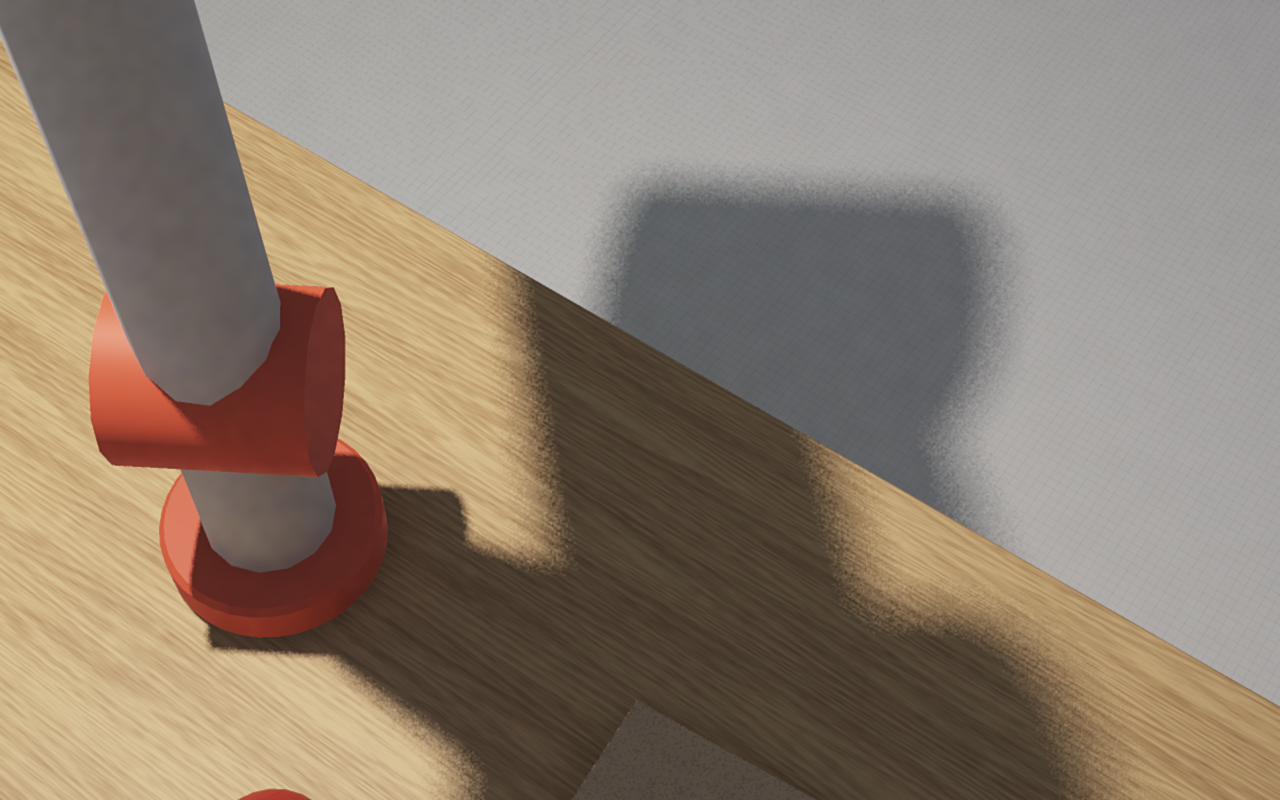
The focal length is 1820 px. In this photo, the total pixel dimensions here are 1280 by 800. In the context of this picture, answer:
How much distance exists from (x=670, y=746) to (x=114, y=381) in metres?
0.38

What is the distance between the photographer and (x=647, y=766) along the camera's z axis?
1075 mm

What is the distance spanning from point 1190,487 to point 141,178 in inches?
55.70

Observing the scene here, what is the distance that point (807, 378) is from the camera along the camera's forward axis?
2043 millimetres

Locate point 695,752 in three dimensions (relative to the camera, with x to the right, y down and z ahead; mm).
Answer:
(33, 209, 1080)

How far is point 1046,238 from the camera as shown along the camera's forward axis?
2.15m

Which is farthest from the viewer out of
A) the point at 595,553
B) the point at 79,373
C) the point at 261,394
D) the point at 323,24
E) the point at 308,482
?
the point at 323,24

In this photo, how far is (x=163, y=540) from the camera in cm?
114.8

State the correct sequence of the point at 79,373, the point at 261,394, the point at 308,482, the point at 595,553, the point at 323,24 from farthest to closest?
1. the point at 323,24
2. the point at 79,373
3. the point at 595,553
4. the point at 308,482
5. the point at 261,394

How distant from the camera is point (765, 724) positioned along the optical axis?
111.4cm

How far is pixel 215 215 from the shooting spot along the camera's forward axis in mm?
870

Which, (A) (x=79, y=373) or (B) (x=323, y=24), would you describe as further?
(B) (x=323, y=24)

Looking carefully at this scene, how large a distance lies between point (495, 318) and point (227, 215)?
420mm

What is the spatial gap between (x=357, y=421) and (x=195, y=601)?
0.17 metres

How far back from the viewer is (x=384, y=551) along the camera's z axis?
1.18 meters

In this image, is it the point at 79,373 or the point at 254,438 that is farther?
the point at 79,373

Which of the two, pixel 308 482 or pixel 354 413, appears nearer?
pixel 308 482

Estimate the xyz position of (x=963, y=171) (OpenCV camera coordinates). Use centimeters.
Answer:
(39.3, -27.7, 221.3)

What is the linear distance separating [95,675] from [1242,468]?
1.30 meters

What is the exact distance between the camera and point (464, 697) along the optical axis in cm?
112.5

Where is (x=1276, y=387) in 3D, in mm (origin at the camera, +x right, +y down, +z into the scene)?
(710, -14, 2035)

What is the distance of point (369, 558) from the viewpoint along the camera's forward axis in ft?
3.76

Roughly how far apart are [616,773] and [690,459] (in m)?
0.24
